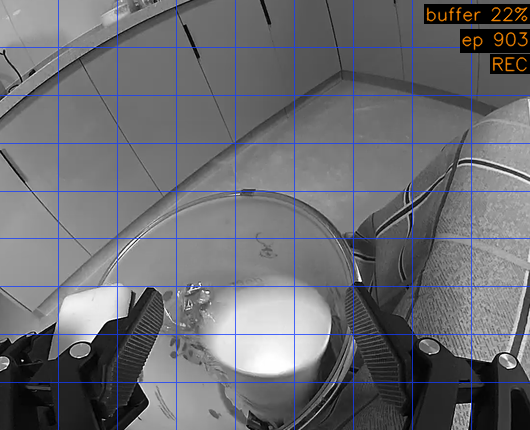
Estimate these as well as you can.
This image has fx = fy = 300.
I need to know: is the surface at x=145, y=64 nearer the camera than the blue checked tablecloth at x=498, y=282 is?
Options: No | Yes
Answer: No
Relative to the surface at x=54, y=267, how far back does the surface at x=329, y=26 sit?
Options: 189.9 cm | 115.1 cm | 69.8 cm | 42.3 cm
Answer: 42.3 cm
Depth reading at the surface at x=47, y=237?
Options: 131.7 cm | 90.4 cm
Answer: 90.4 cm
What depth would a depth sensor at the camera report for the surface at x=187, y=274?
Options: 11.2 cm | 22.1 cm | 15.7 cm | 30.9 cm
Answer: 30.9 cm
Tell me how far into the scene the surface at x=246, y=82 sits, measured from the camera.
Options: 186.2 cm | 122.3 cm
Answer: 122.3 cm
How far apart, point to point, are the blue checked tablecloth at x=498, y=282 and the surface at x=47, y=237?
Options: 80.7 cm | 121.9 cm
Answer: 121.9 cm
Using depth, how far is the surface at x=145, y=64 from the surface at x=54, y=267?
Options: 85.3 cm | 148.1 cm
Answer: 85.3 cm
